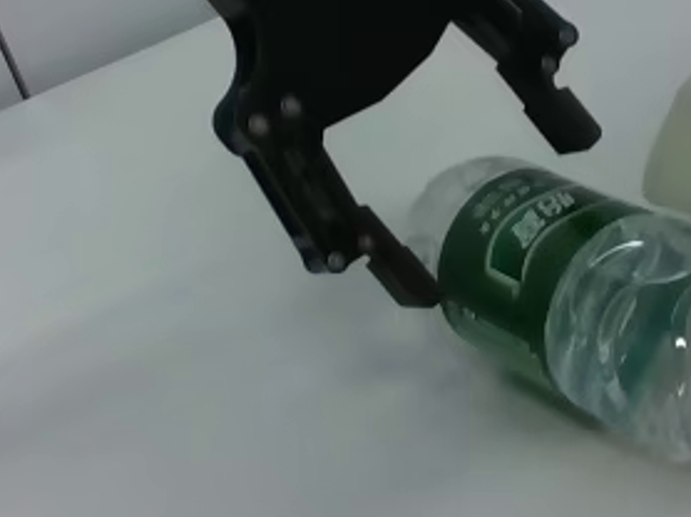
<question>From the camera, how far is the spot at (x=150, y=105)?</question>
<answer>It's about 30.2 inches away.</answer>
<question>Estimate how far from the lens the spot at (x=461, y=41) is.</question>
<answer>Roughly 28.2 inches from the viewpoint.</answer>
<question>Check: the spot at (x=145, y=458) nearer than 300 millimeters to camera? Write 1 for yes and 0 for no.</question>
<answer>0</answer>
